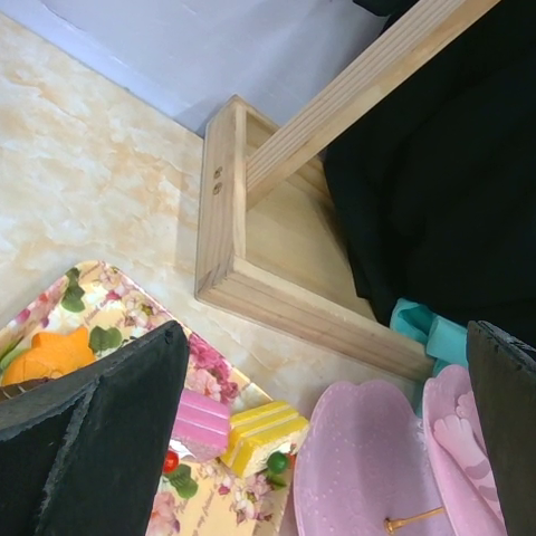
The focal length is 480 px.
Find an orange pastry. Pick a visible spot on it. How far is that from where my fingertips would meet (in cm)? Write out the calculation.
Where the fingertips would meet: at (324, 331), depth ≈ 14.9 cm
Orange pastry: at (58, 354), depth ≈ 27.2 cm
Forward = object depth − fingertip depth = 27.2 − 14.9 = 12.3 cm
Right of the fingertips ≈ -15.1 cm
Down from the fingertips ≈ 3.0 cm
Straight-line distance = √(forward² + right² + down²) = √(12.3² + (-15.1)² + 3.0²) = 19.7 cm
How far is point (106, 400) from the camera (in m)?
0.10
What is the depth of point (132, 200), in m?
0.40
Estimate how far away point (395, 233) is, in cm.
60.2
